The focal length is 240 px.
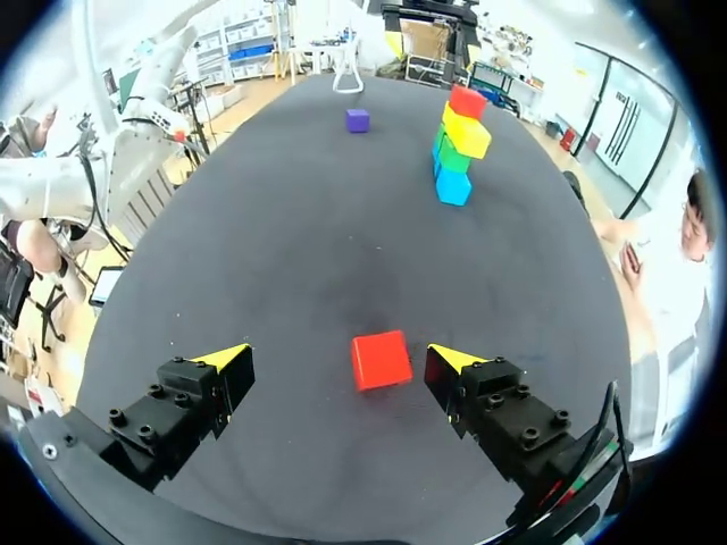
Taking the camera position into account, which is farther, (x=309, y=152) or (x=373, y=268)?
(x=309, y=152)

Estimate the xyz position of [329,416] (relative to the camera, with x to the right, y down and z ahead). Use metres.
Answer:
(-0.011, 0.098, 0.132)

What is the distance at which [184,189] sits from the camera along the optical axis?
0.258 metres

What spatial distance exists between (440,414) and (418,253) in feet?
0.444

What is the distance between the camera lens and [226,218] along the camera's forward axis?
225mm

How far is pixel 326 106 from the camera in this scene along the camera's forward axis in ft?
1.323

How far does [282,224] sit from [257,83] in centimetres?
440.0

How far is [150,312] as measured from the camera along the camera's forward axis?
162mm

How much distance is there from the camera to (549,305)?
0.177 metres

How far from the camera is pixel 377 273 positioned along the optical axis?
0.195m

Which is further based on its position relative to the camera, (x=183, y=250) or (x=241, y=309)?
(x=183, y=250)

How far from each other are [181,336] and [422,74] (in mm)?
4068

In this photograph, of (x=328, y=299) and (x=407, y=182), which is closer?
(x=328, y=299)

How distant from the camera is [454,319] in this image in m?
0.172

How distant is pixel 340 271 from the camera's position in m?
0.194

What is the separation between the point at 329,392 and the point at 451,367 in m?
0.094

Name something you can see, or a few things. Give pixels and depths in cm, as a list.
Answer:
- loose red cube [381,359]: 12.7 cm

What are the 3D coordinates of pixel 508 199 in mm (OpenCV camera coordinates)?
(217, -88, 265)
